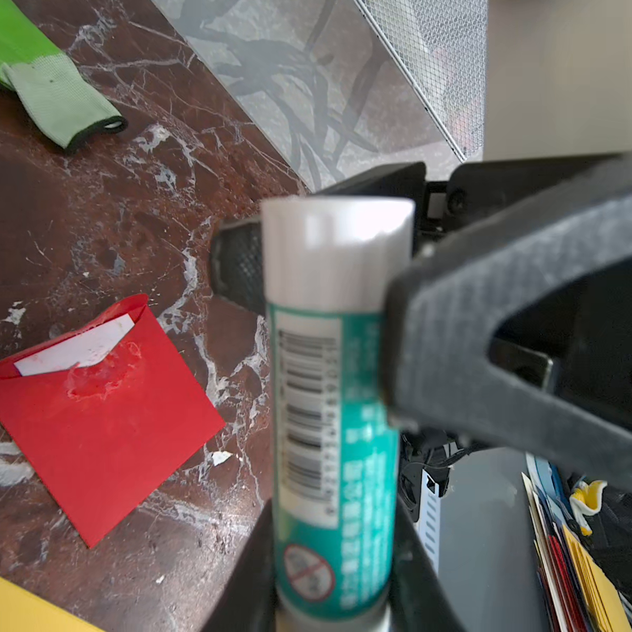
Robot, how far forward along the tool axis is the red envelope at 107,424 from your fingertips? 11.1 cm
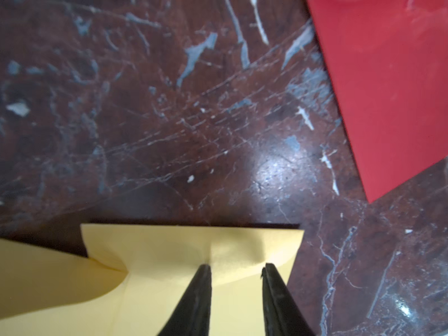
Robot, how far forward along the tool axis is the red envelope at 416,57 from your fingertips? 2.6 cm
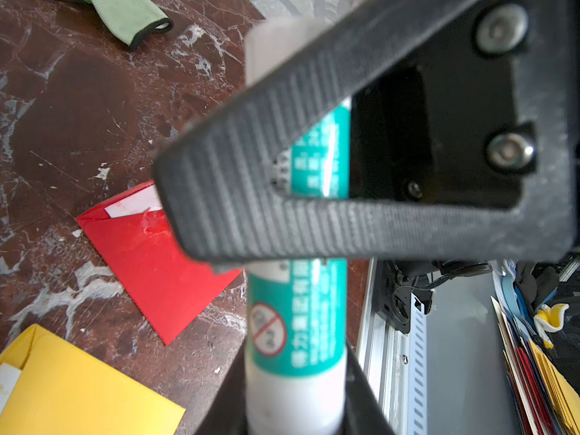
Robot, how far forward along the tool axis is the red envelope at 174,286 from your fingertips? 10.2 cm
